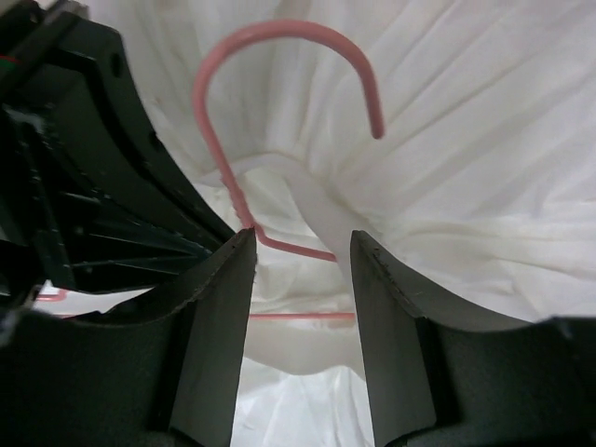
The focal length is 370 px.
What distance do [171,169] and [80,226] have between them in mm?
40

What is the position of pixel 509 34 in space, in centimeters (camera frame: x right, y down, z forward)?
(11.0, -10.1, 19.1)

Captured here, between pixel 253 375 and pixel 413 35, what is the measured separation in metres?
0.28

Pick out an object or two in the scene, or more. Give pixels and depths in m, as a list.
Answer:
- gathered waistband [317,199]: 0.258 m
- hook [270,32]: 0.217 m

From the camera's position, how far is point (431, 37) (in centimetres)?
19.2

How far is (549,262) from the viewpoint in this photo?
253 mm

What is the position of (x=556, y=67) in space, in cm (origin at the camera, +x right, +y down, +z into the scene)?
(13.7, -8.5, 19.4)

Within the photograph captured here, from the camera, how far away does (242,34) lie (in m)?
0.22

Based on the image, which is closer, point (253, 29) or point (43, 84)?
point (43, 84)

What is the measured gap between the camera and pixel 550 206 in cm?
24.9

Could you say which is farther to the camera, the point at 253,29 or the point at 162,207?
the point at 253,29

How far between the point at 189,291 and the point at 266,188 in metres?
0.19

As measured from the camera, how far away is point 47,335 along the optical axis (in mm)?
35

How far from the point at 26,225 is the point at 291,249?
184 millimetres

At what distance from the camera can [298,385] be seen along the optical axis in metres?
0.30

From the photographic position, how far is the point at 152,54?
246 millimetres

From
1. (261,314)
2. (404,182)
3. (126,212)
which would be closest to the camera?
(126,212)

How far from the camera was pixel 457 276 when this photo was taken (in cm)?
26.2
